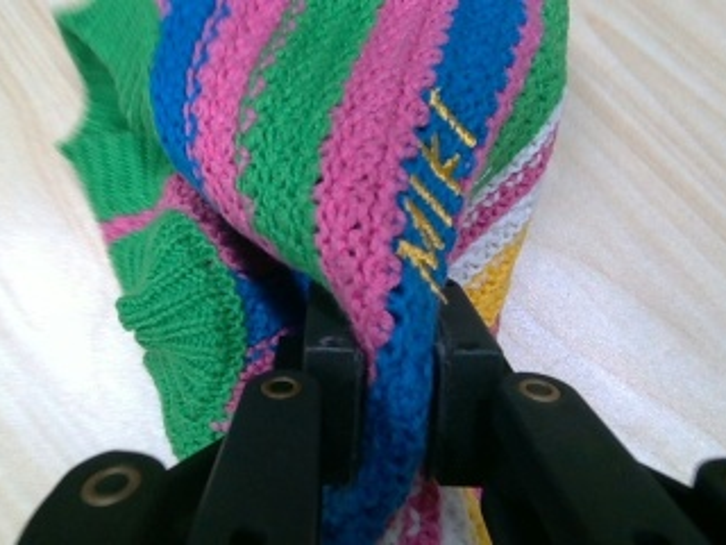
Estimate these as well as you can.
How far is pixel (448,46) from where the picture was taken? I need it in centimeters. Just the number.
8.7
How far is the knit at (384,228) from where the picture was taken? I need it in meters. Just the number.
0.079
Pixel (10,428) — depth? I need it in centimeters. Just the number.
13.5
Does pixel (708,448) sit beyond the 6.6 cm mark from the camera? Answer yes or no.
Yes
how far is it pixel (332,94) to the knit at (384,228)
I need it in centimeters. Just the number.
2.7
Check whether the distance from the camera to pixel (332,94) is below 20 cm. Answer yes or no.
Yes
